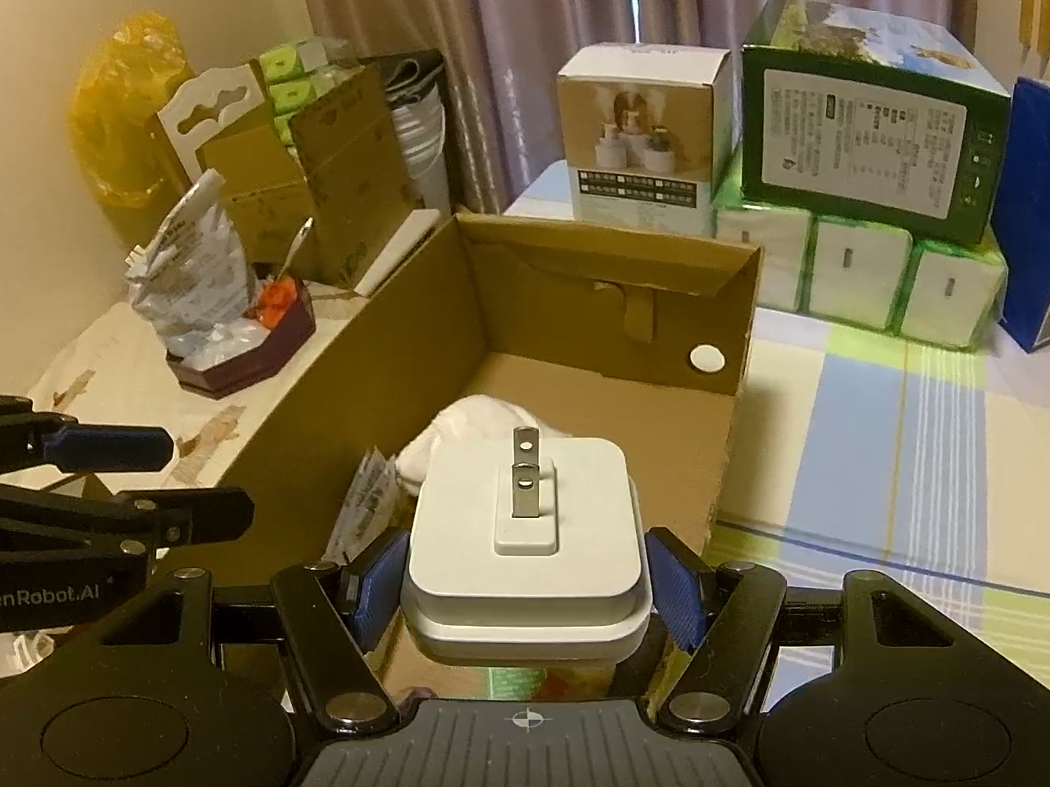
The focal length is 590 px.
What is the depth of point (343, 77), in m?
1.12
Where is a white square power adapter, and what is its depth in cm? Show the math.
Location: (526, 568)
Edge pixels: (410, 549), (643, 543)
Apparent span = √((643 - 410)² + (549 - 543)²) = 233 px
True span ≈ 5.0 cm
Distance from the camera = focal length · true span / apparent span = 590 · 5.0 / 233 = 12.7 cm
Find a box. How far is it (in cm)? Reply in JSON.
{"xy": [647, 113], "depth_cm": 43.2}
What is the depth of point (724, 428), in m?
0.39
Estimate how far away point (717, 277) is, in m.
0.34
